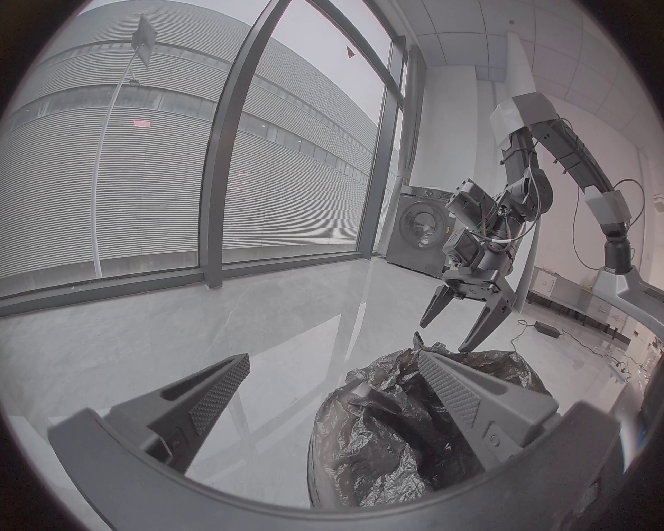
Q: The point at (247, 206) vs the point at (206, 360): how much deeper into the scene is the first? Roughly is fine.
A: 19 inches
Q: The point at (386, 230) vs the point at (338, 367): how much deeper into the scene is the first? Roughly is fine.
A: 58 inches
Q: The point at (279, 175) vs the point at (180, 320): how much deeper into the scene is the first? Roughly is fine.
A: 19 inches
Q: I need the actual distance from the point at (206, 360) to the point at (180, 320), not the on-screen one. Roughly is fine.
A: 8 inches
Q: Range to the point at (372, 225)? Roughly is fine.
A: 69 inches
